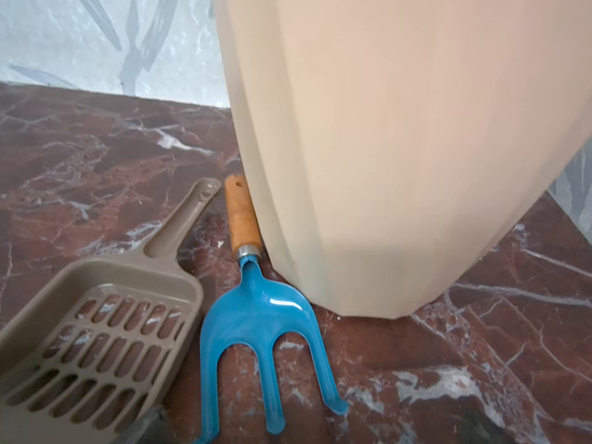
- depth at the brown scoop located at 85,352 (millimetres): 165
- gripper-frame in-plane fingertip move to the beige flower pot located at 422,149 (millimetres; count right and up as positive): +35, +74
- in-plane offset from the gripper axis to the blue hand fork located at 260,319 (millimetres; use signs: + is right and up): -33, -29
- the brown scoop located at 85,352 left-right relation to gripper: left
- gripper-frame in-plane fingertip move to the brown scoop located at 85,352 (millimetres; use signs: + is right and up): -129, -33
